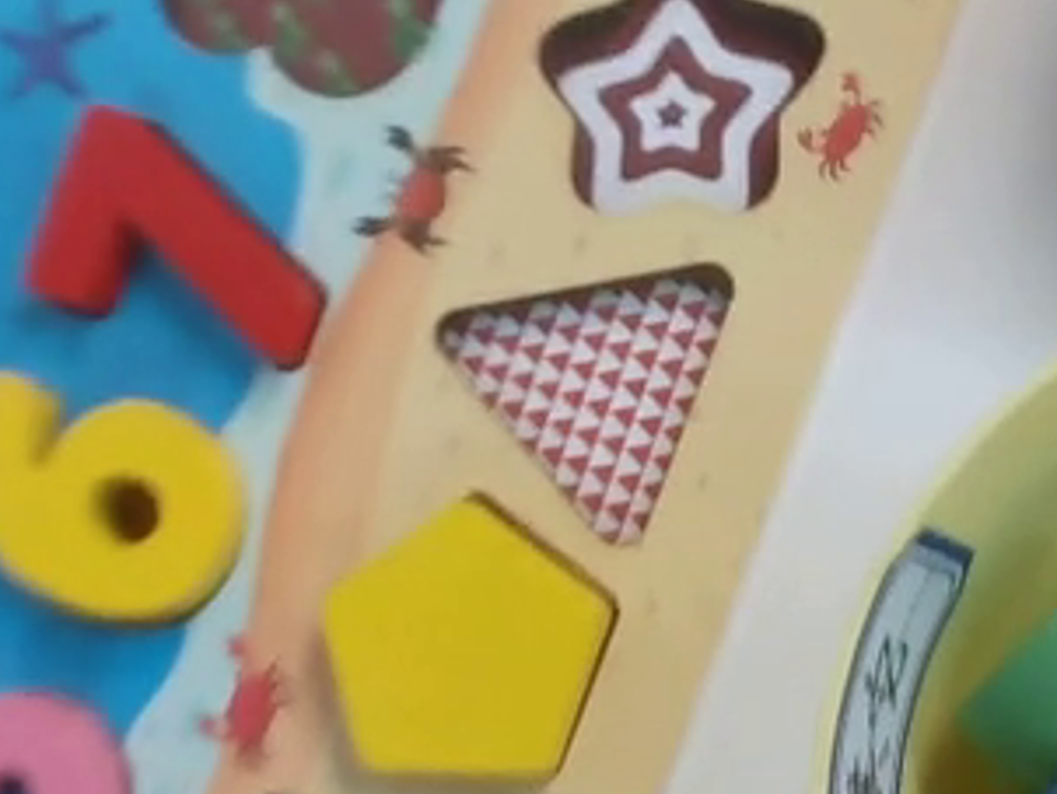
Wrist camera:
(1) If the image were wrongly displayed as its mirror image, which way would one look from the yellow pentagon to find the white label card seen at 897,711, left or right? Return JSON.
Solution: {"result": "left"}
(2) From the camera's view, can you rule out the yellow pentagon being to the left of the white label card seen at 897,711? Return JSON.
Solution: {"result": "no"}
